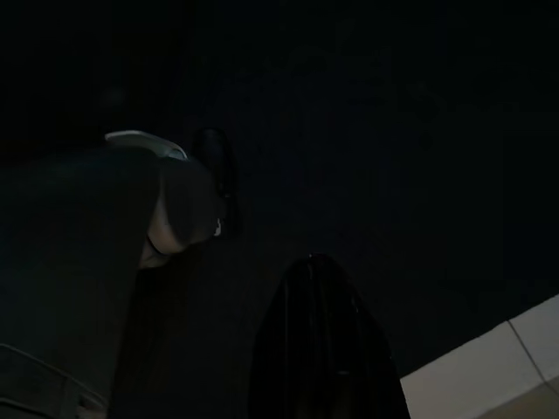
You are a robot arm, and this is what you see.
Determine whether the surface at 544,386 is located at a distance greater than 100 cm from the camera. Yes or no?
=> no
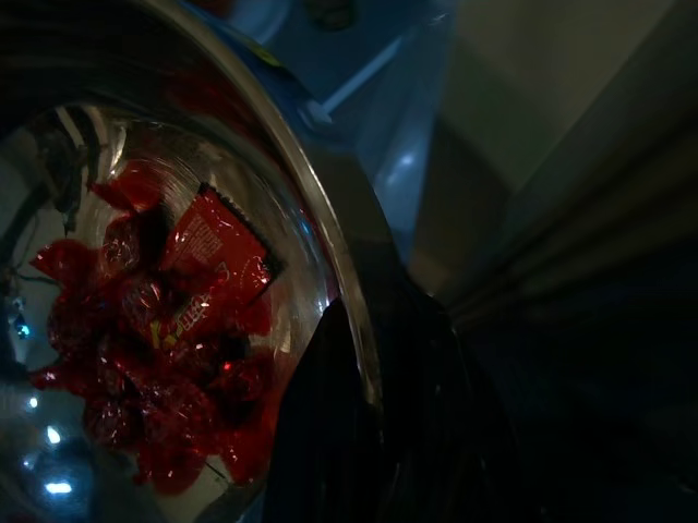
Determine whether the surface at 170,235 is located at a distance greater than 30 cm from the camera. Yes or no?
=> no
